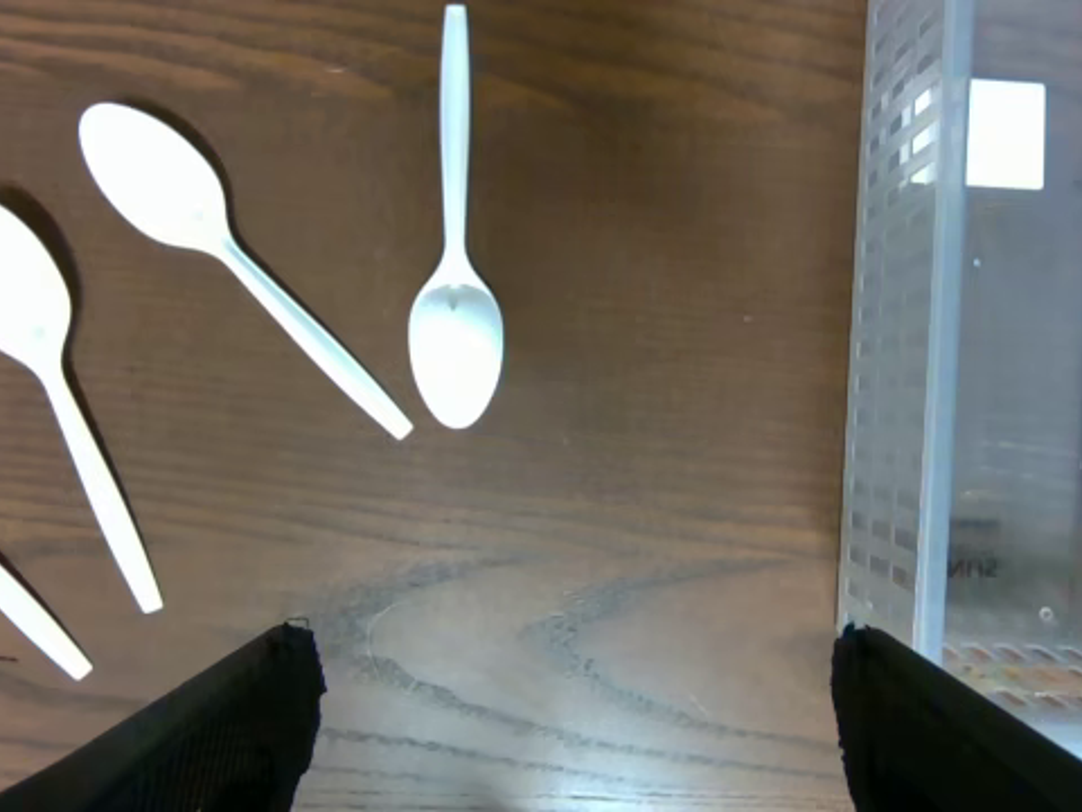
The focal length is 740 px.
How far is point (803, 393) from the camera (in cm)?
30.3
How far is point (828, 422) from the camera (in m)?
0.304
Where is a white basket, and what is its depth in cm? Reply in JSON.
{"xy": [1062, 560], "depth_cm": 30.8}
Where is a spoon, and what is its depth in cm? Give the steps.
Pixel: (161, 183)
Edge pixels: (87, 110), (409, 432)
Size in pixels = √((409 - 87)² + (432 - 110)²) = 455 px
Actual size ≈ 17.5 cm
Depth = focal length × actual size / size in pixels = 740 × 17.5 / 455 = 28.5 cm
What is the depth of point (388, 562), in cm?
29.4
